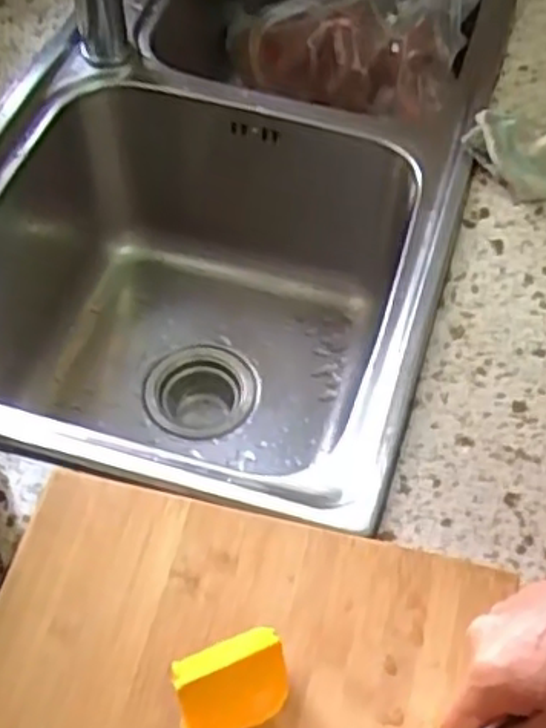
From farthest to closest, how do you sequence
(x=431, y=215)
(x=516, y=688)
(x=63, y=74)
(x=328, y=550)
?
(x=63, y=74) > (x=431, y=215) > (x=328, y=550) > (x=516, y=688)

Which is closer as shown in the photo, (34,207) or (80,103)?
(80,103)

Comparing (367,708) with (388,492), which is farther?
(388,492)

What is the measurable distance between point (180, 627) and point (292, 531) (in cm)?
8.9

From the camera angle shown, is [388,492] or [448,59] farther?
[448,59]

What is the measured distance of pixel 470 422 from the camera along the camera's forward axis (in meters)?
0.594

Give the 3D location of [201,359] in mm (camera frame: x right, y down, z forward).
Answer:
(-72, -3, 882)

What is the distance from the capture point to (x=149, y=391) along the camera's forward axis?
2.781ft

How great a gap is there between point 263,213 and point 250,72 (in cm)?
23.7

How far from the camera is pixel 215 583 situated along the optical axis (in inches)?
19.59

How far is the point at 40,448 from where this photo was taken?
1.871 feet

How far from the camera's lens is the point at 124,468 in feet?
1.842

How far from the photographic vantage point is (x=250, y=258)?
90.9 cm

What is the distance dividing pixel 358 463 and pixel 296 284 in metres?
0.369

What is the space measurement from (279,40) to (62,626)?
73.0 centimetres

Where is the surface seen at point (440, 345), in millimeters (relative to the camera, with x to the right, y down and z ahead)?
(124, -13, 634)

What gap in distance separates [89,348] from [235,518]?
0.413 m

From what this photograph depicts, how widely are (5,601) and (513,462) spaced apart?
0.336 metres

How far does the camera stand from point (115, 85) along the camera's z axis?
80.5cm

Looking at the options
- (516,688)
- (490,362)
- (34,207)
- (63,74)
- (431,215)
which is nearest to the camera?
(516,688)

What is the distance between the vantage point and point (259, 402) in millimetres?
841

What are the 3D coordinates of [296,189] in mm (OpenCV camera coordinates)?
(23, -166, 844)

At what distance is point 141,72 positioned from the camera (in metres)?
0.811
